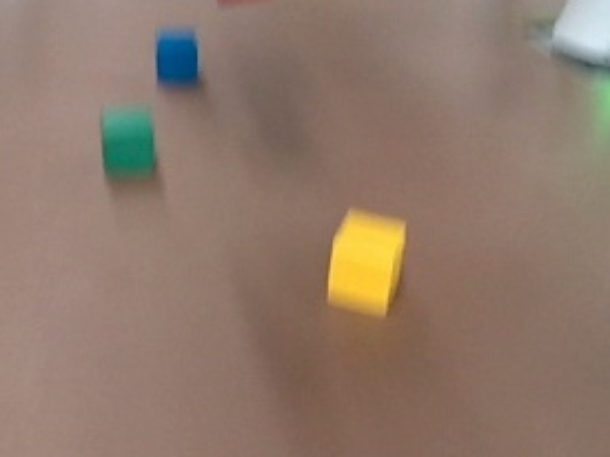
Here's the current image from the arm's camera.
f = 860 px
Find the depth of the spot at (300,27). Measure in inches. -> 48.6 in.
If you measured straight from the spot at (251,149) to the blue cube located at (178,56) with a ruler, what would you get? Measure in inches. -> 7.7 in.
